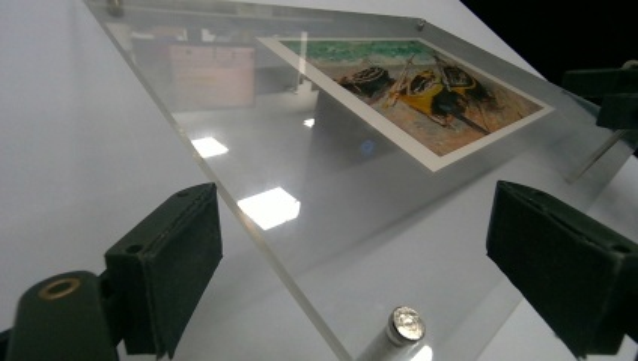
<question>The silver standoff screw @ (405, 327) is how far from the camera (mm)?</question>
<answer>roughly 68mm</answer>
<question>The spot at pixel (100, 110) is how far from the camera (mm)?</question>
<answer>roughly 147mm</answer>
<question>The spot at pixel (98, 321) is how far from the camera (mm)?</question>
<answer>roughly 47mm</answer>
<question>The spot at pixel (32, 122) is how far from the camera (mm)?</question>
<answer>roughly 131mm</answer>
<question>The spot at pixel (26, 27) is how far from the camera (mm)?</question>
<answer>roughly 156mm</answer>
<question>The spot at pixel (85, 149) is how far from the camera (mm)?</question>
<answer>roughly 134mm</answer>
